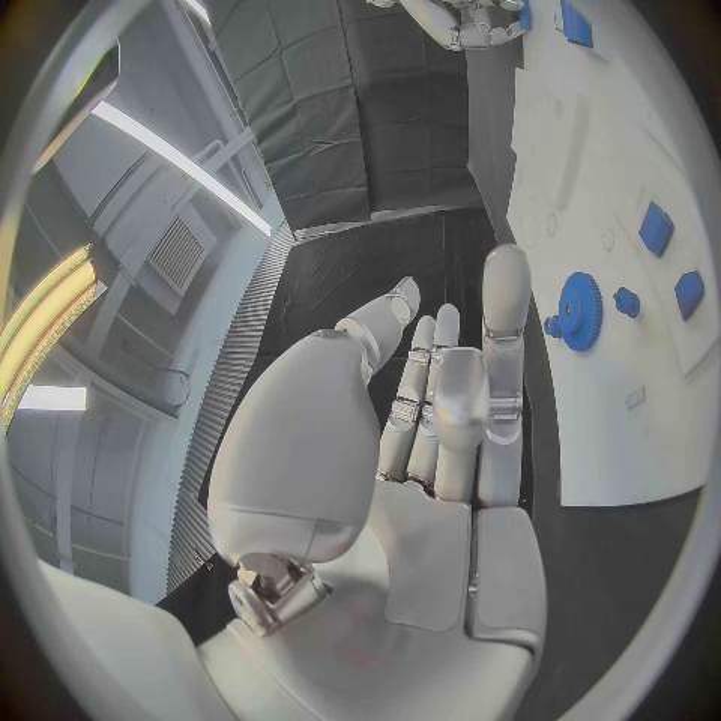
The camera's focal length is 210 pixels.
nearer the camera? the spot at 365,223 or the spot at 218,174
the spot at 365,223

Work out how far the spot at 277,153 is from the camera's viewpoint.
1.02 m

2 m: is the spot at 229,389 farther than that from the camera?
nope

